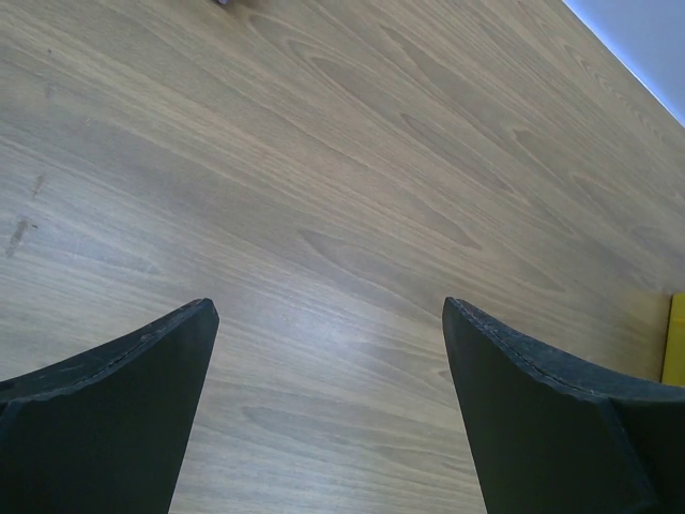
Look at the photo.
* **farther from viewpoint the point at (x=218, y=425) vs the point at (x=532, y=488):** The point at (x=218, y=425)
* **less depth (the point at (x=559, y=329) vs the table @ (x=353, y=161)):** The table @ (x=353, y=161)
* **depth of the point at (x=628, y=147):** 57.9 centimetres
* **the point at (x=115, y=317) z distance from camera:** 25.7 centimetres
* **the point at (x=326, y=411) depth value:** 31.6 centimetres
